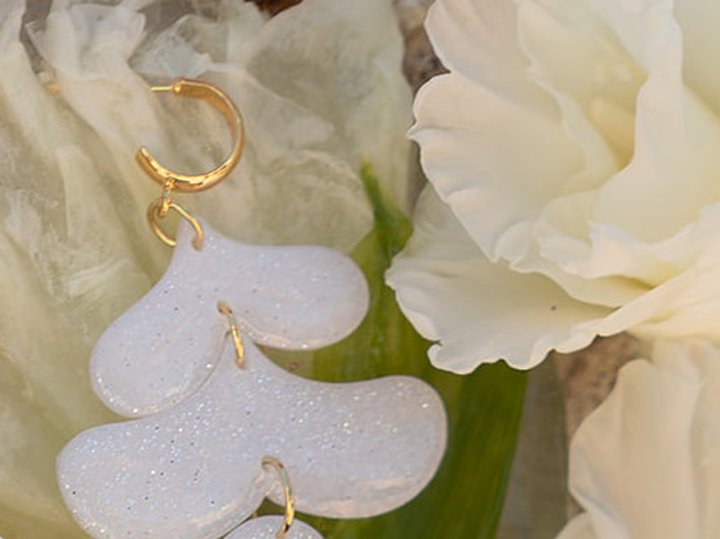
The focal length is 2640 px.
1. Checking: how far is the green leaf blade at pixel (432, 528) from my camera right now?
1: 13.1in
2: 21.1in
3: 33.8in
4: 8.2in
1
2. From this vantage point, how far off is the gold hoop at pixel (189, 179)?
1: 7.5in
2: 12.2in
2
